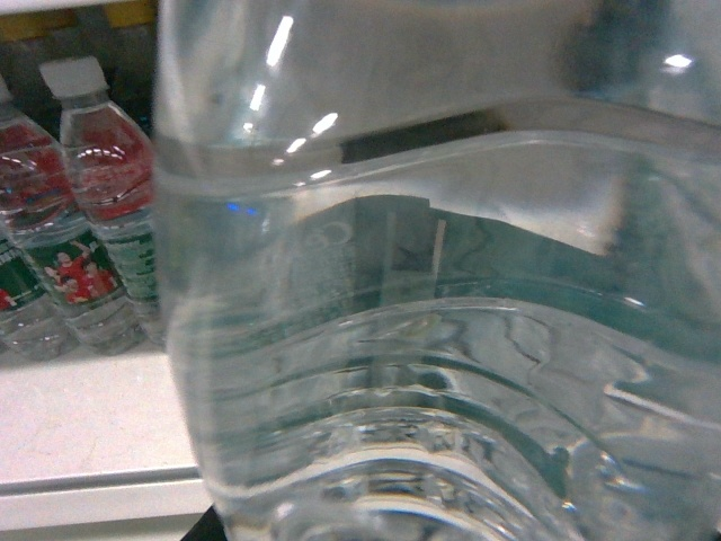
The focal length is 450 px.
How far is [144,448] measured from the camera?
0.310 meters

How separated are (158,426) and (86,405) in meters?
0.070

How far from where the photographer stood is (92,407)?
34.1 centimetres

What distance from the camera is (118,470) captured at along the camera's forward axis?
29.8 centimetres

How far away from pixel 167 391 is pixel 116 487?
7.4cm

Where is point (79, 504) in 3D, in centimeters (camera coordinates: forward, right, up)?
(29.9, -19.4, -15.2)

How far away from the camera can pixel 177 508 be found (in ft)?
0.989

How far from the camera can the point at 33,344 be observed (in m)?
0.372

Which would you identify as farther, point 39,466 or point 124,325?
point 124,325

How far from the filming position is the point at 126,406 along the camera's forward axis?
33.9 centimetres

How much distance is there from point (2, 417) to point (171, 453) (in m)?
0.152

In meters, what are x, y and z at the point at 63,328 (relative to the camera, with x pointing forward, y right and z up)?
(0.379, -0.259, -0.042)

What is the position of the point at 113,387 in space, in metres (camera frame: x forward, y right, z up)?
(0.355, -0.203, -0.086)

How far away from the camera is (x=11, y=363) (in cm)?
38.7

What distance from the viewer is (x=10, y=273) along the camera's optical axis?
33.6cm

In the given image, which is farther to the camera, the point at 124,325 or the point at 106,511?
the point at 124,325

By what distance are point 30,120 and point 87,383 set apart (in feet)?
0.661

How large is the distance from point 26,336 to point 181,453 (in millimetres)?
181

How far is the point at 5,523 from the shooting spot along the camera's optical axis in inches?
11.98

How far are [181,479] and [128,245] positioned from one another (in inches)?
6.40
